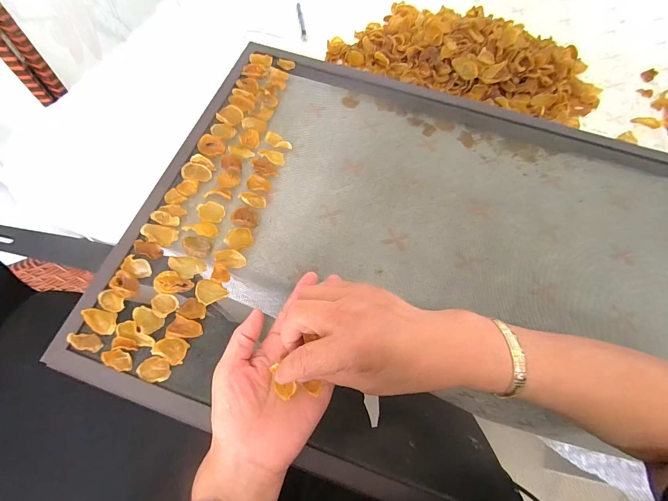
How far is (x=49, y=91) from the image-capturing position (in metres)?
0.532

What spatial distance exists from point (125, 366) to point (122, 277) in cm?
9.0

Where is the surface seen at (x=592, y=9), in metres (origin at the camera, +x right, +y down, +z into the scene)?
(0.501, -0.471, 0.638)

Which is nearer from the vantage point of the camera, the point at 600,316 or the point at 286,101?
the point at 600,316

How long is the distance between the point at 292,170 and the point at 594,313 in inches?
15.44

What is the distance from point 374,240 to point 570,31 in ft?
1.904

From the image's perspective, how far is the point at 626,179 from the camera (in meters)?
0.450

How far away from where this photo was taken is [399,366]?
0.214m

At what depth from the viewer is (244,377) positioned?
25.6cm

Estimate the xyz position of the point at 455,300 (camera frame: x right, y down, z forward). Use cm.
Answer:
(13.6, 5.6, 36.9)

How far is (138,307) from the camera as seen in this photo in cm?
32.9

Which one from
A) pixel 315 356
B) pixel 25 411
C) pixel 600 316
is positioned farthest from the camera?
pixel 25 411

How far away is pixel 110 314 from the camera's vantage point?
32.1 centimetres

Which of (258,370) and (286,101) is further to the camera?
(286,101)

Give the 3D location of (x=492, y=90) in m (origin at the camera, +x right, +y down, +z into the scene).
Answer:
(0.239, -0.243, 0.494)

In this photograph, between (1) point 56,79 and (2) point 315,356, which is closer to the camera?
(2) point 315,356

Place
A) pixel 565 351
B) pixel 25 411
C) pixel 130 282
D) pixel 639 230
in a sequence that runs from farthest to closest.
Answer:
pixel 25 411
pixel 639 230
pixel 130 282
pixel 565 351

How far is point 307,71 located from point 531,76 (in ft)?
1.105

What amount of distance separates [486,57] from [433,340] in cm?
45.8

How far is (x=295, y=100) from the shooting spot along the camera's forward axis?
19.11 inches

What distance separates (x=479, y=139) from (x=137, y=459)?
0.811 metres

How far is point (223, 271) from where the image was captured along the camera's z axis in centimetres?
35.2

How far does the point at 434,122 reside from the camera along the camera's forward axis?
0.485 meters
